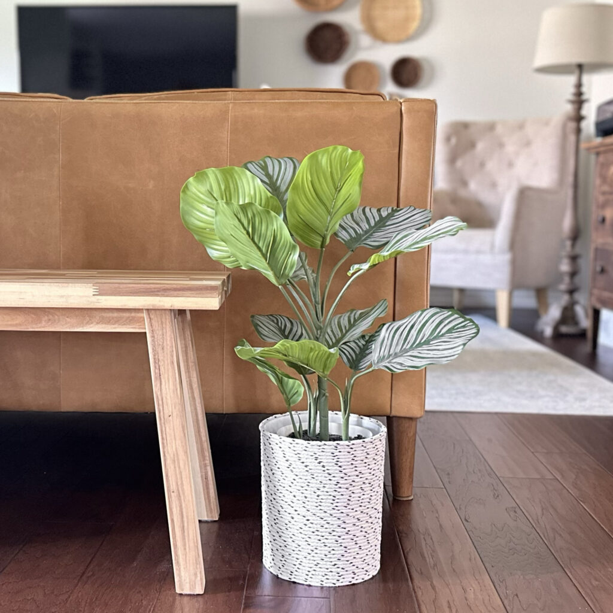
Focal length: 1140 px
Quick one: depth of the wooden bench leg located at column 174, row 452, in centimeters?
I'd estimate 171.3 centimeters.
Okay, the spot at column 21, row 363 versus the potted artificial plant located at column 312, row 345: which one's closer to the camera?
The potted artificial plant located at column 312, row 345 sits closer.
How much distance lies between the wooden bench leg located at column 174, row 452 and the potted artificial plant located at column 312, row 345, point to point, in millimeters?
About 275 millimeters.
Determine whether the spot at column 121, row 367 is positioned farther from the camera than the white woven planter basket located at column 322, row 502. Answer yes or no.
yes
